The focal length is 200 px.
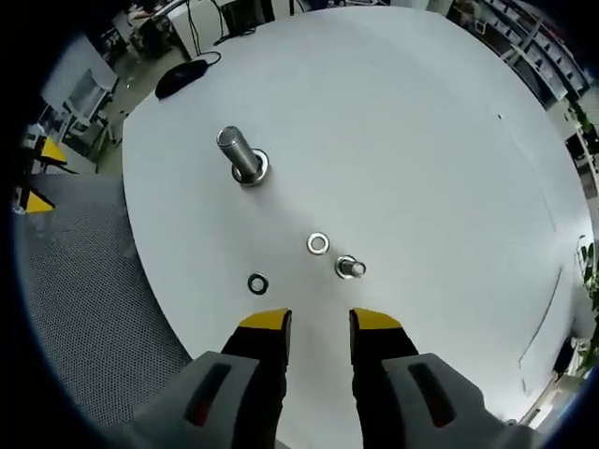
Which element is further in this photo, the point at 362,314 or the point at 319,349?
the point at 319,349

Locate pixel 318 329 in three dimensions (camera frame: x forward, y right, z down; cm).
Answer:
(15.4, 0.6, 9.2)

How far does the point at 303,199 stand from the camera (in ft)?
0.580

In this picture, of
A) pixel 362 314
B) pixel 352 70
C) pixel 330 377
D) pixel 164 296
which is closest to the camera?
pixel 362 314

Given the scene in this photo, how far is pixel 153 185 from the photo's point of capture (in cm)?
19.3

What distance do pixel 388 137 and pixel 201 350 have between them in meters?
0.302

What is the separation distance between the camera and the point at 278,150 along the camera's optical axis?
7.42 inches

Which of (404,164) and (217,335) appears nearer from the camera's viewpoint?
(217,335)

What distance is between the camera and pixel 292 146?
0.618 ft

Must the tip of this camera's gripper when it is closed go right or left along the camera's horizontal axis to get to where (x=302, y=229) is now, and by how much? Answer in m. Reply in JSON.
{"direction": "left", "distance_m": 0.019}

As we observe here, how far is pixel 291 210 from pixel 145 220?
192 millimetres

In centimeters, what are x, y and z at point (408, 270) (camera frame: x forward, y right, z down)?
(15.9, 8.8, 4.2)

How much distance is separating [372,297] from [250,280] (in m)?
0.108

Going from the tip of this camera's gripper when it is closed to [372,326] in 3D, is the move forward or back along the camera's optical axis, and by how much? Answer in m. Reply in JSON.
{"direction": "back", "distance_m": 0.048}

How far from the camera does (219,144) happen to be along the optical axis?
0.390 ft

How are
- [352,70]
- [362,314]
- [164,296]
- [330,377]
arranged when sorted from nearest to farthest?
[362,314]
[330,377]
[164,296]
[352,70]

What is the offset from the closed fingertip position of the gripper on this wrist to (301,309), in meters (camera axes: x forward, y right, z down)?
(0.031, -0.019, 0.018)

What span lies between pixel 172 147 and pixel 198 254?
0.509ft

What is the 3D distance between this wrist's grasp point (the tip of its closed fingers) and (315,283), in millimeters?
36

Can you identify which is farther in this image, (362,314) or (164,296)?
(164,296)

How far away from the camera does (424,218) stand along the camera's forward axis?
0.168 m

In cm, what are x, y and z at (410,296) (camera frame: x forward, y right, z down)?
(15.5, 9.0, 6.6)

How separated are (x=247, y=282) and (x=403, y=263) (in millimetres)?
141

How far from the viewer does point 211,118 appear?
0.674ft

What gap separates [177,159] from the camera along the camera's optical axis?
19.7cm

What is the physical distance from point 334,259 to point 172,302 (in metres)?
0.180

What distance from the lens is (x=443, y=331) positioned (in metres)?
0.144
